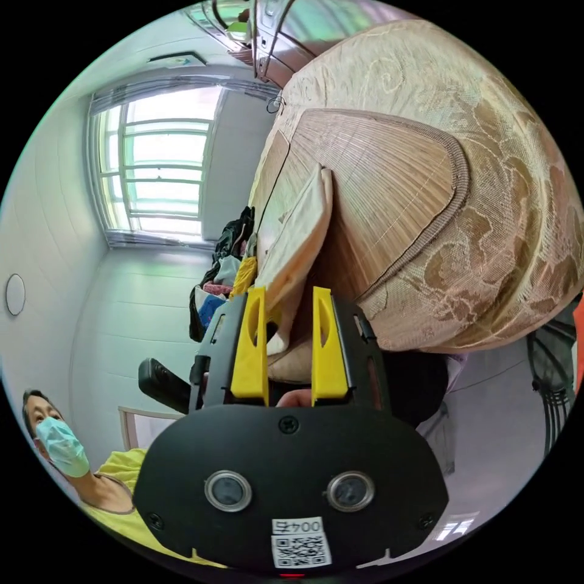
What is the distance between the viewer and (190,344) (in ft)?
8.078

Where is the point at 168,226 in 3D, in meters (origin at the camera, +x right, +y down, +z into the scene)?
(-2.404, -1.416, 2.711)

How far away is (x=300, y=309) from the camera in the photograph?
43.8 cm

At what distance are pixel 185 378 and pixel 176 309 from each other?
1.191 metres

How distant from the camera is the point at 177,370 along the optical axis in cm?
219.1

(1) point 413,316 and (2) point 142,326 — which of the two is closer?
(1) point 413,316

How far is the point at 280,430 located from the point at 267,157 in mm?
1643

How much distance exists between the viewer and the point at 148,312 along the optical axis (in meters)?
2.352

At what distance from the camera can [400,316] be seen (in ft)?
0.644

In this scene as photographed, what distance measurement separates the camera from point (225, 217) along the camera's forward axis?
2791 millimetres

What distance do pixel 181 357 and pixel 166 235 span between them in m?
2.366

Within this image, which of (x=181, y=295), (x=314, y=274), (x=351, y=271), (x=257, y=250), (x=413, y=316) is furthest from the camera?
(x=181, y=295)

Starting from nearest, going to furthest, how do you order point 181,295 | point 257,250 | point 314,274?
point 314,274 < point 257,250 < point 181,295

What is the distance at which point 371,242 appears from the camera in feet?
0.753

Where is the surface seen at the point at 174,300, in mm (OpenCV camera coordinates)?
(-2063, 40, 2658)

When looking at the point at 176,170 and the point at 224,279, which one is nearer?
the point at 224,279

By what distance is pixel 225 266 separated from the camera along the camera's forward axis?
1199 millimetres

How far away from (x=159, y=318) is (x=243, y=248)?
7.510 feet

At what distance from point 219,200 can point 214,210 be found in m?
0.223

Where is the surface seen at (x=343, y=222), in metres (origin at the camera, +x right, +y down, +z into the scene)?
(0.101, -0.142, 0.294)

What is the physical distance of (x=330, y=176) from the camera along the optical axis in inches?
12.71

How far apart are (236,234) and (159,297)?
2.315 metres

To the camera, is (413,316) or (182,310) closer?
(413,316)
